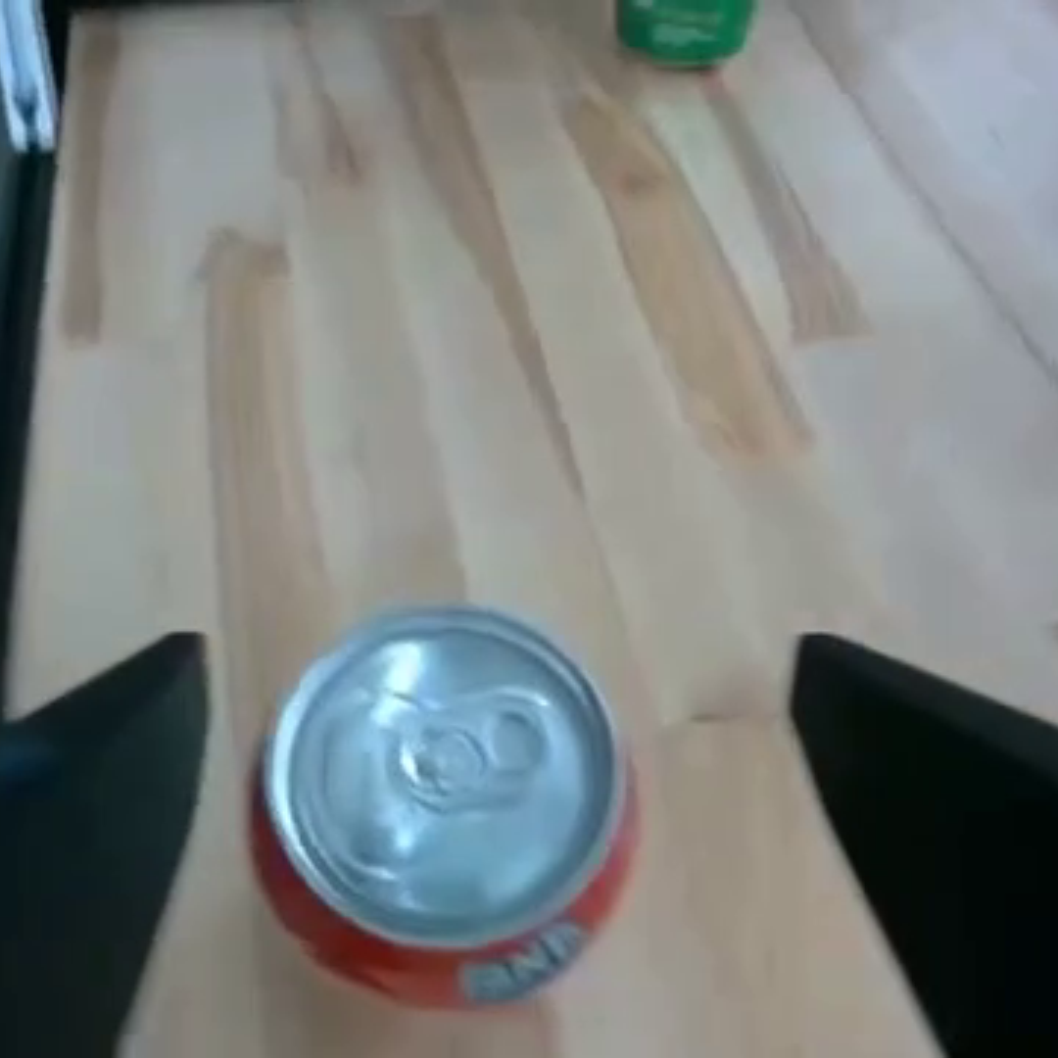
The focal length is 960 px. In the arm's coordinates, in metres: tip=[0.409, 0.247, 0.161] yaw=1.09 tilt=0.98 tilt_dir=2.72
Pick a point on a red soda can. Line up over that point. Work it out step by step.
Red soda can: pixel (448, 789)
Spot straight below the gripper: (528, 808)
Gap right in the picture ≈ -0.012 m
Gap up in the picture ≈ 0.004 m
Picture right, in the arm's axes = (cos(yaw), sin(yaw)) = (cos(1.09), sin(1.09)) = (0.462, 0.887)
Picture up, in the arm's axes = (-sin(yaw), cos(yaw)) = (-0.887, 0.462)
Move = gap right × picture right + gap up × picture up = -0.012 × (0.462, 0.887) + 0.004 × (-0.887, 0.462) = (-0.009, -0.009) m
New position = tip + move = (0.409, 0.247) + (-0.009, -0.009) = (0.400, 0.238) m
Length of the move = √((-0.009)² + (-0.009)²) = 0.013 m
Already lined up (within 0.02 m)? 0.013 < 0.02, so yes
